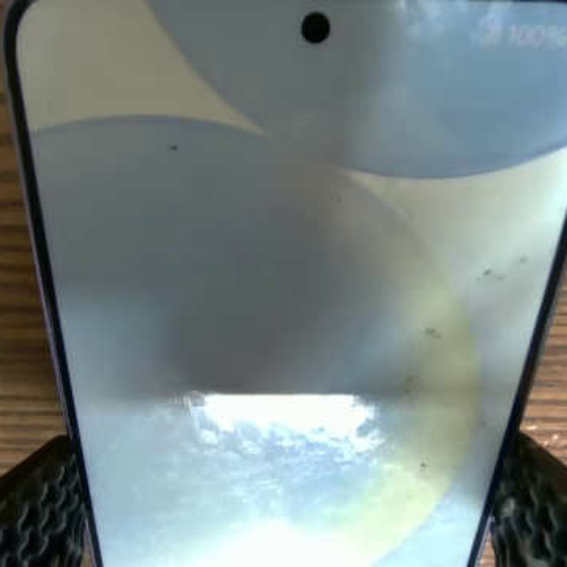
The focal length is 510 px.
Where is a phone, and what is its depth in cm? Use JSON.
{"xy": [307, 163], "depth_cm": 6.9}
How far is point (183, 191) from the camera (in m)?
0.070
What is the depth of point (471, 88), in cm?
6.5
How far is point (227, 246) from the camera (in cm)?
7.4
